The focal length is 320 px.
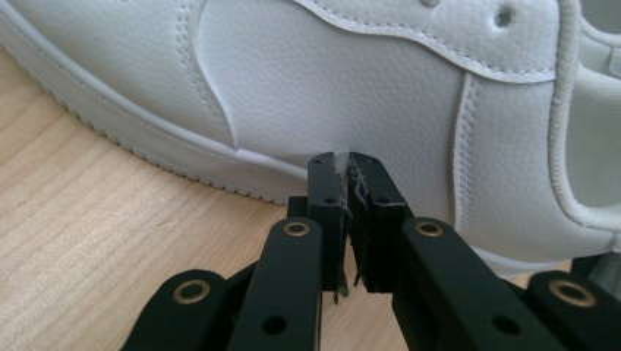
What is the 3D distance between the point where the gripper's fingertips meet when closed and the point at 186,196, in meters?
0.060

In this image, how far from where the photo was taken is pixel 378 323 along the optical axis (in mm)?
134

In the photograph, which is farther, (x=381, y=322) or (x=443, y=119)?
(x=381, y=322)

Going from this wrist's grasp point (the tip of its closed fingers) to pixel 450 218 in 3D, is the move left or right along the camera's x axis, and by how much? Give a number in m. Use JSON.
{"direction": "right", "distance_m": 0.036}

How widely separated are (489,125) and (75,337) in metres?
0.145

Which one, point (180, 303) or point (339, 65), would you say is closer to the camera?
point (180, 303)

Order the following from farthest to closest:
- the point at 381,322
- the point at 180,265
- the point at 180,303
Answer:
the point at 381,322, the point at 180,265, the point at 180,303

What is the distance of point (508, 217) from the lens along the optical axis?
0.379ft

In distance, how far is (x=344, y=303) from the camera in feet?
0.433

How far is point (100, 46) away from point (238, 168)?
0.192 feet

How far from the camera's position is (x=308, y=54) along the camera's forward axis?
0.102 m

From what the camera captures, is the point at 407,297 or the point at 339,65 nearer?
the point at 407,297

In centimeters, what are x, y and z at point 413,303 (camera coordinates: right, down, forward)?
(2.4, 2.9, 7.3)

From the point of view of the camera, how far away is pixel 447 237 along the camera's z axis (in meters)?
0.070

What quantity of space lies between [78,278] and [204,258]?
0.039m

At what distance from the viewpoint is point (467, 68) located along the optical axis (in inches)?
3.73

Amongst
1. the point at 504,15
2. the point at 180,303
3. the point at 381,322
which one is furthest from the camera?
the point at 381,322

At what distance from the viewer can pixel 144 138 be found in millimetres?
115

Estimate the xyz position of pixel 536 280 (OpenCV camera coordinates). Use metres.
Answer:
(0.044, 0.020, 0.061)

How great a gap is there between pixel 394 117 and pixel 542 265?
0.253 feet

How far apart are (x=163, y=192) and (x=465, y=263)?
105mm

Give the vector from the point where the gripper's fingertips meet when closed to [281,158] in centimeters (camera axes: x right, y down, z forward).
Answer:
(-2.0, -0.8, 0.0)

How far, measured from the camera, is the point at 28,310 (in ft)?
0.311

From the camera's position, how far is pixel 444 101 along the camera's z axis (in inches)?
3.99

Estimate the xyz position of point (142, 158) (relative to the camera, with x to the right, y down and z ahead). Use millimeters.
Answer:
(-65, -7, 122)

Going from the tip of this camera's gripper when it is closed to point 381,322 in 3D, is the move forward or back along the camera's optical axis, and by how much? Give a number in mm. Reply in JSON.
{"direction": "forward", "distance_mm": 23}

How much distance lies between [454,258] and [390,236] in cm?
1.9
